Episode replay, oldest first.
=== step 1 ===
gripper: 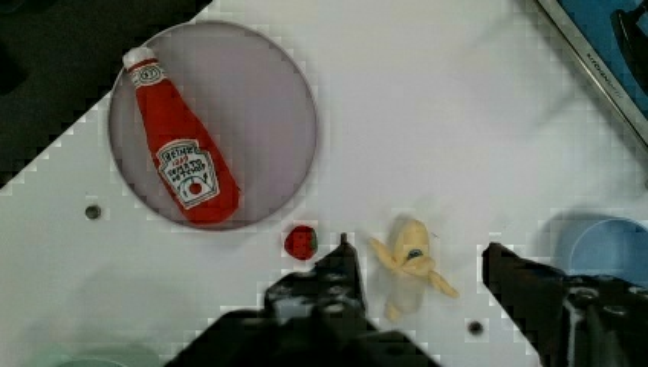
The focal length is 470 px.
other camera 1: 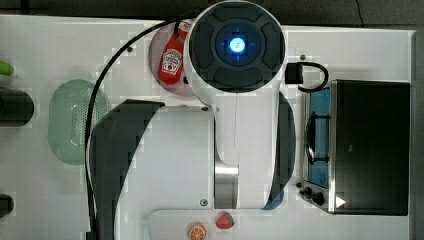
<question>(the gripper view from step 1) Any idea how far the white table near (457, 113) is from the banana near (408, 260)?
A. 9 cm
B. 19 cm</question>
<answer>B. 19 cm</answer>
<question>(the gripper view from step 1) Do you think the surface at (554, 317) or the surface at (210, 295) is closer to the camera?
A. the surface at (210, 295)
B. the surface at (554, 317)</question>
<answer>B. the surface at (554, 317)</answer>
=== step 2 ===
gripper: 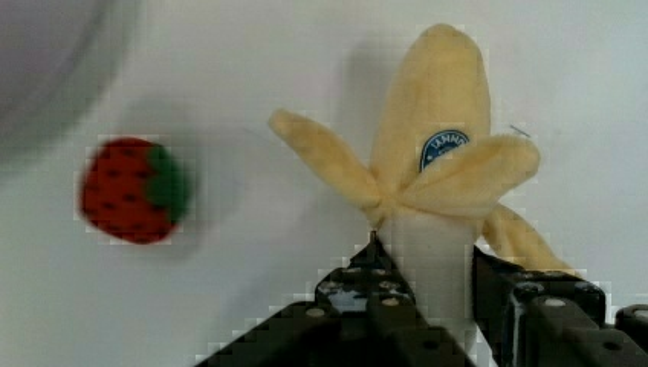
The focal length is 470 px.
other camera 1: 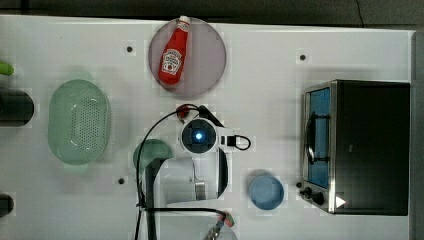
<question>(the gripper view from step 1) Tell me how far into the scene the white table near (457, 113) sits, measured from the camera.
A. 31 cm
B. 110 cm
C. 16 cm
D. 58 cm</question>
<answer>D. 58 cm</answer>
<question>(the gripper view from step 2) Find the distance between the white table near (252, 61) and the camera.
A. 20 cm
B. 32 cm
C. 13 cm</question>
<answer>A. 20 cm</answer>
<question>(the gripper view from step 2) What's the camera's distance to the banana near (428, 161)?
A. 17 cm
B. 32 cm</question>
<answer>A. 17 cm</answer>
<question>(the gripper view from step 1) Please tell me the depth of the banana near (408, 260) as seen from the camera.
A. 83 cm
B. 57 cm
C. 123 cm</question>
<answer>B. 57 cm</answer>
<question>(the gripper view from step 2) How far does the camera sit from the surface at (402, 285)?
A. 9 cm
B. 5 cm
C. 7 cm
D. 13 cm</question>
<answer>D. 13 cm</answer>
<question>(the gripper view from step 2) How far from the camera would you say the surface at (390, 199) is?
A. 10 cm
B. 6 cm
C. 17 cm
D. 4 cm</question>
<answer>C. 17 cm</answer>
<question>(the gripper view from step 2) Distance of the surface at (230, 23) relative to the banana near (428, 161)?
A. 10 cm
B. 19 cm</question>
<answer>A. 10 cm</answer>
